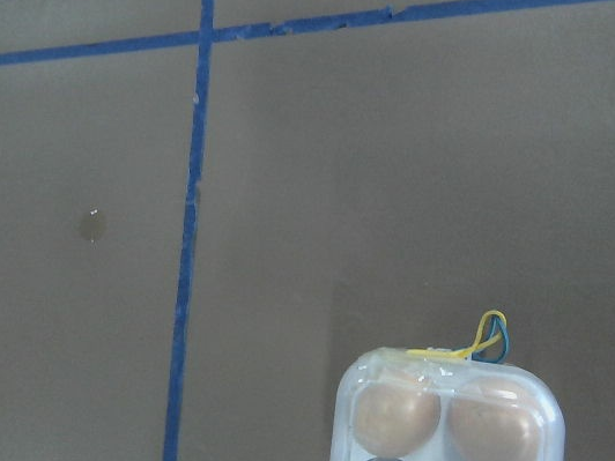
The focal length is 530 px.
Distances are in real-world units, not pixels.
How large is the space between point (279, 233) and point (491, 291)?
131 mm

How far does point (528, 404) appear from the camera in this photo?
23.7 cm

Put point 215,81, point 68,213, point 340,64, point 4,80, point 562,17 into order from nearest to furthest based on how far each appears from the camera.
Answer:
1. point 562,17
2. point 340,64
3. point 215,81
4. point 68,213
5. point 4,80

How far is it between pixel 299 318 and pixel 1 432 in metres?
0.24

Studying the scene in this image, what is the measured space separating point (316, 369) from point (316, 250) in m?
0.07

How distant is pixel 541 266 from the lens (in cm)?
28.4

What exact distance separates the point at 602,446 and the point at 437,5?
10.33 inches

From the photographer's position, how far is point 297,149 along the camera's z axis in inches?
13.33

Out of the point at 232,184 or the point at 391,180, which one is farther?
the point at 232,184

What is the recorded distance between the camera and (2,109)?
424 millimetres

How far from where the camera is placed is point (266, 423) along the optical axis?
32.4 centimetres

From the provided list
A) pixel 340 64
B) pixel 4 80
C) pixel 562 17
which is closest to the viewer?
pixel 562 17

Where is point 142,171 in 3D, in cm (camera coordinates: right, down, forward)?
(-11.4, -4.1, 37.4)

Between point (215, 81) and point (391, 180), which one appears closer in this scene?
point (391, 180)

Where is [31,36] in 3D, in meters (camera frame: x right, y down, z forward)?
(-0.215, -0.152, 0.423)

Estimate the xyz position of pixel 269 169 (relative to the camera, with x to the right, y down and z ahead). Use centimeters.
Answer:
(-2.4, -3.9, 34.3)

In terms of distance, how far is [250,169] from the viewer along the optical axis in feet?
1.14

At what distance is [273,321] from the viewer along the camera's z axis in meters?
0.33

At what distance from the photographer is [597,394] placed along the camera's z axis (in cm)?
26.9

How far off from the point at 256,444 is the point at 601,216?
0.774ft

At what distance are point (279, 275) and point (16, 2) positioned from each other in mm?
317

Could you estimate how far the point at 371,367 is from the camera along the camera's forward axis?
25.4 centimetres

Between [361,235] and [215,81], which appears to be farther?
[215,81]
